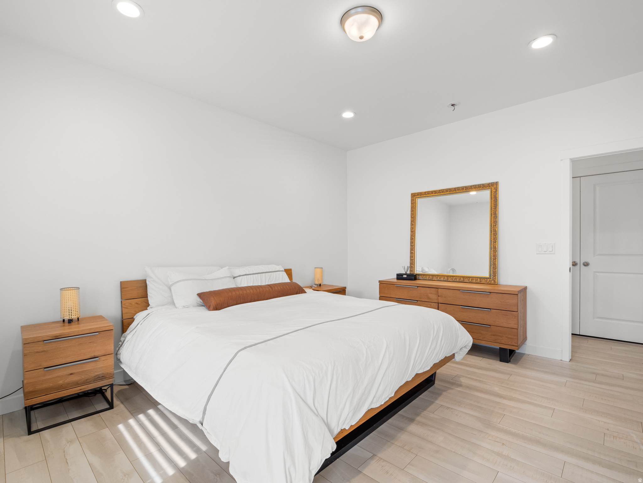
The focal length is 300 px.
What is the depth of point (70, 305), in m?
2.29
